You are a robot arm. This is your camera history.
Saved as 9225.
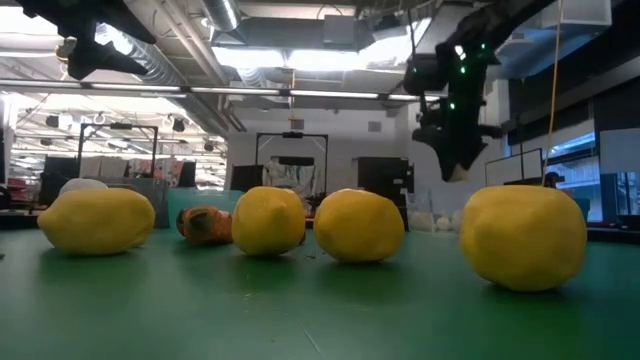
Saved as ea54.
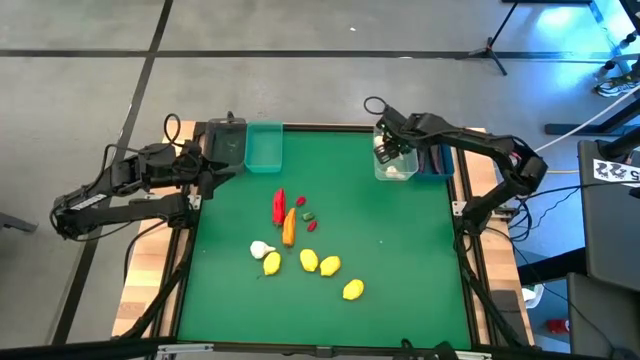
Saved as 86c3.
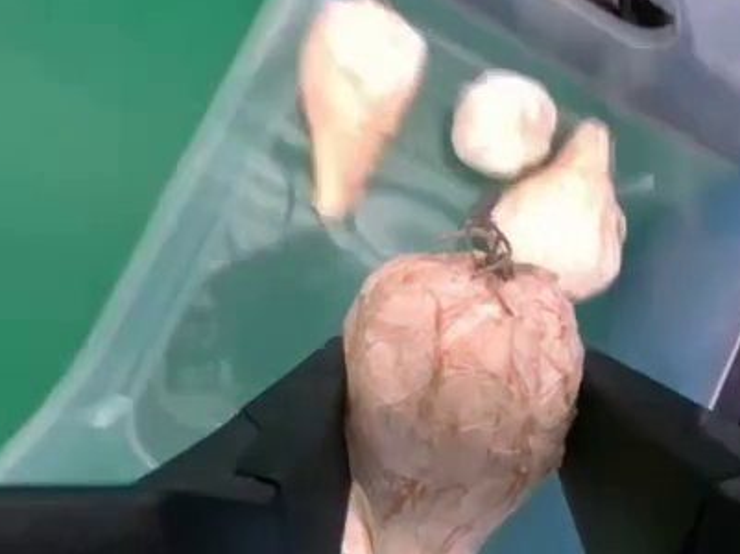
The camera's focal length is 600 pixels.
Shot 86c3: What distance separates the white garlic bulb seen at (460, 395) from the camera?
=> 8.2 cm
